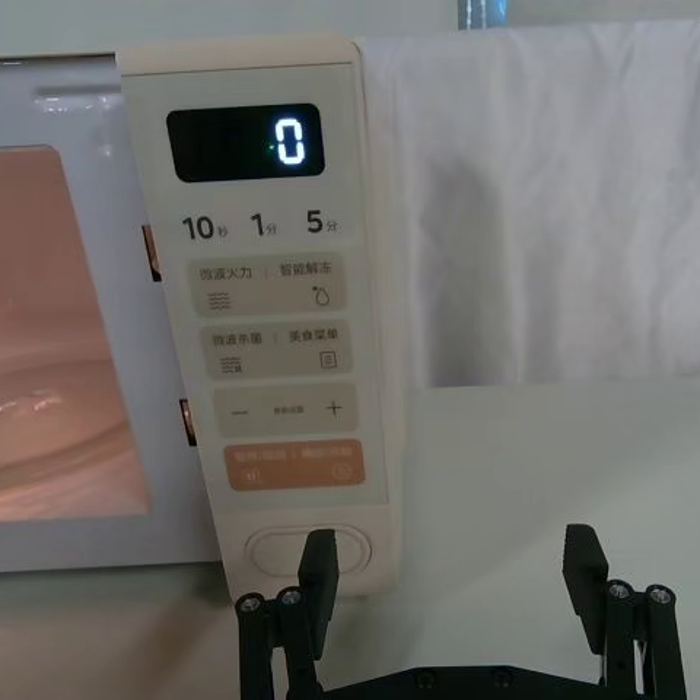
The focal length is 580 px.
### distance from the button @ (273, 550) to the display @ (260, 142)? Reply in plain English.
The segment joining the button @ (273, 550) and the display @ (260, 142) has a length of 17.6 cm.

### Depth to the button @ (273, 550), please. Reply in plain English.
By my estimate, the button @ (273, 550) is 26.2 cm from the camera.

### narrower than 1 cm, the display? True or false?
false

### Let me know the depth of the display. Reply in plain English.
The display lies at roughly 19.9 cm from the camera.

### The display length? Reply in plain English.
Lengthwise, the display comes in at around 5.2 cm.

